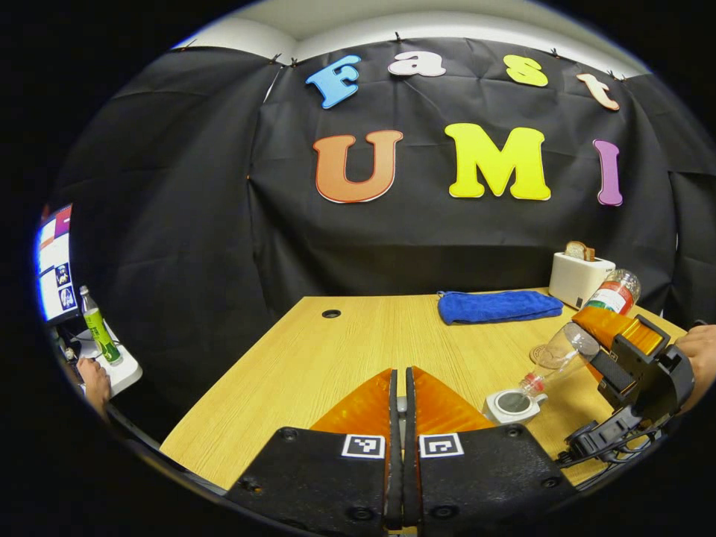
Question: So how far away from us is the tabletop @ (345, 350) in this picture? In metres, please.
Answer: 0.46 metres

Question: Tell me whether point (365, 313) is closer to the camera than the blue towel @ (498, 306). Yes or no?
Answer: no

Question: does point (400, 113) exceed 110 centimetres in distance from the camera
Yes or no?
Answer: no

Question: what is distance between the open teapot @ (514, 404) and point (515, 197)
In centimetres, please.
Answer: 67 centimetres

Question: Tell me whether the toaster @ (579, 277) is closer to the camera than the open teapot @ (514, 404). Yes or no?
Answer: no

